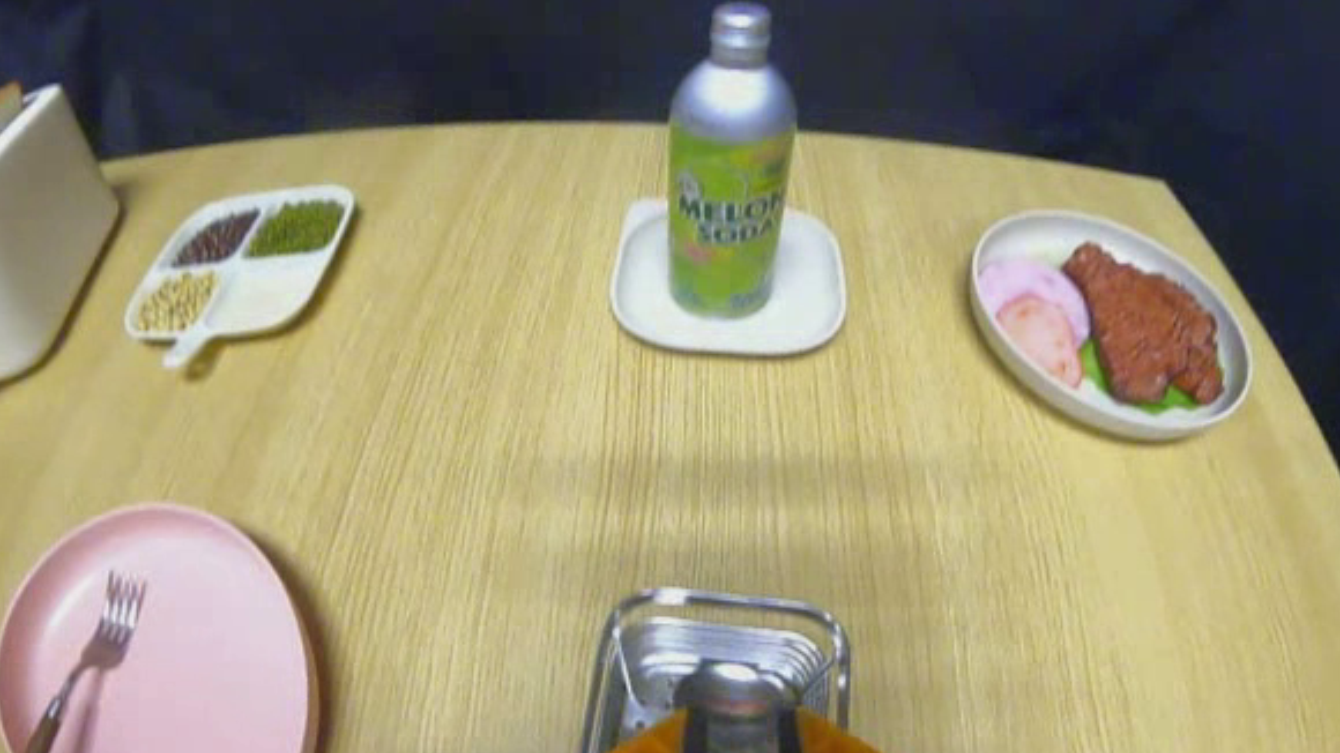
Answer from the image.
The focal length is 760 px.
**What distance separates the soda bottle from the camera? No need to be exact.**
33 centimetres

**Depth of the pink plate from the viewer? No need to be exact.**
25 centimetres

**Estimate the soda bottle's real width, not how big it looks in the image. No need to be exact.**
6 centimetres

